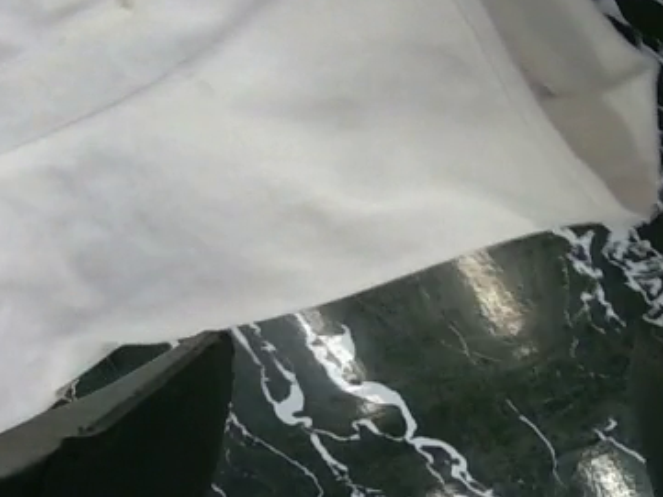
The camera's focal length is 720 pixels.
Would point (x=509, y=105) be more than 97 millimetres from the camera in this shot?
yes
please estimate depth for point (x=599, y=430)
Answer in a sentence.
The image puts point (x=599, y=430) at a depth of 289 millimetres.
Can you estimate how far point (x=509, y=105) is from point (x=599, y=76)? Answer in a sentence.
The estimated distance from point (x=509, y=105) to point (x=599, y=76) is 31 millimetres.
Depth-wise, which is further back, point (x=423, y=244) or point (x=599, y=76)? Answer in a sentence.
Of point (x=423, y=244) and point (x=599, y=76), the one sitting further away is point (x=423, y=244).
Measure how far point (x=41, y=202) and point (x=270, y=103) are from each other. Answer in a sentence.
Taking depth into account, point (x=41, y=202) and point (x=270, y=103) are 123 millimetres apart.
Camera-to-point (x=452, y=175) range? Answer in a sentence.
The camera is separated from point (x=452, y=175) by 253 millimetres.
